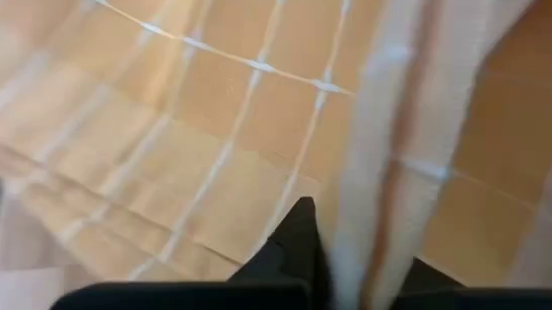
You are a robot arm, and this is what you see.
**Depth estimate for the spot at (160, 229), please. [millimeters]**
152mm

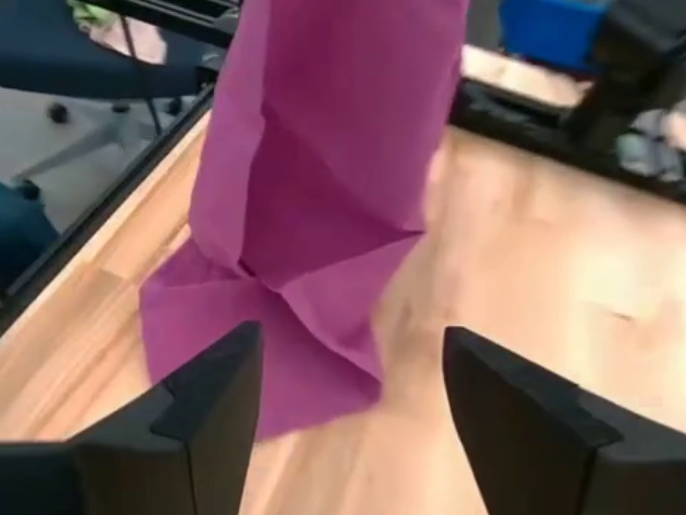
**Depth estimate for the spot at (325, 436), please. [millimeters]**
283mm

